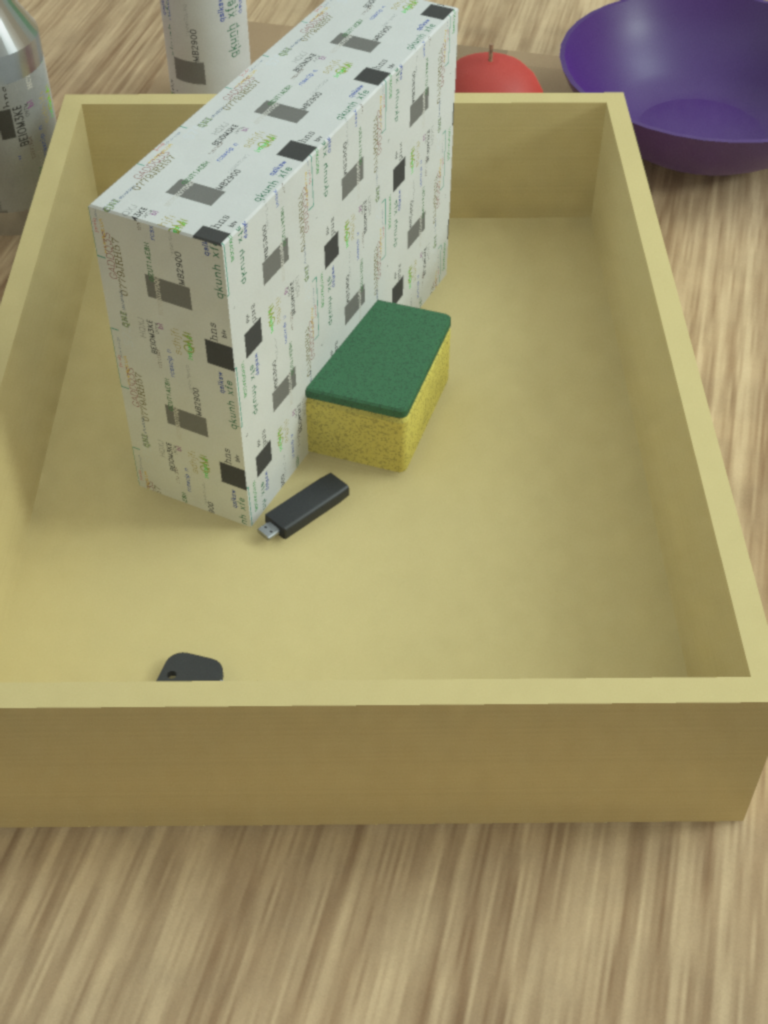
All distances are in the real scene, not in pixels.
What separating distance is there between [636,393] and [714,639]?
17.5 cm

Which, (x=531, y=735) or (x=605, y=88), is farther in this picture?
(x=605, y=88)

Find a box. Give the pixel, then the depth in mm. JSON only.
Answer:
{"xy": [276, 243], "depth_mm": 522}

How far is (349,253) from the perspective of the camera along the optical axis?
59.1 cm

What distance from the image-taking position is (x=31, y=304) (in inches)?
23.56

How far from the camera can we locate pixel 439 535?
0.588 meters

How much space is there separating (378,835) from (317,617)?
0.340 feet

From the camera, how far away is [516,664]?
0.539m

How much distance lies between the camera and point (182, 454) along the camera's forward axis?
0.577 meters

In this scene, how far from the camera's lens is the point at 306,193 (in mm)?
532

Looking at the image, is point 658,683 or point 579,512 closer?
point 658,683

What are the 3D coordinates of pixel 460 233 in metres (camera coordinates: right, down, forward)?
(0.043, -0.157, 0.749)

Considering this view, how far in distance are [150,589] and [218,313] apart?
0.129 metres

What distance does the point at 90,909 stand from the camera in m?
0.468

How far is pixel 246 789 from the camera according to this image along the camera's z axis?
47.3 cm

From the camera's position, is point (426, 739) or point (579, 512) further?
point (579, 512)

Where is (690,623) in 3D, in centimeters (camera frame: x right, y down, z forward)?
(12.2, 4.4, 53.0)

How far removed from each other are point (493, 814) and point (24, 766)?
0.553 ft
